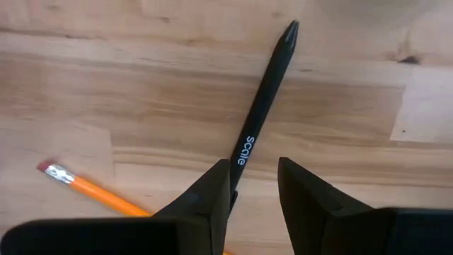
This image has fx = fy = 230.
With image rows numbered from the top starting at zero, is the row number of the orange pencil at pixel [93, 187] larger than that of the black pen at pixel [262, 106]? yes
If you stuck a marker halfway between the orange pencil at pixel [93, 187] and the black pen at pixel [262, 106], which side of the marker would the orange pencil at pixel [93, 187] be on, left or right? left
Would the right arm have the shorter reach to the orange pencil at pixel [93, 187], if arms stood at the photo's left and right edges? no
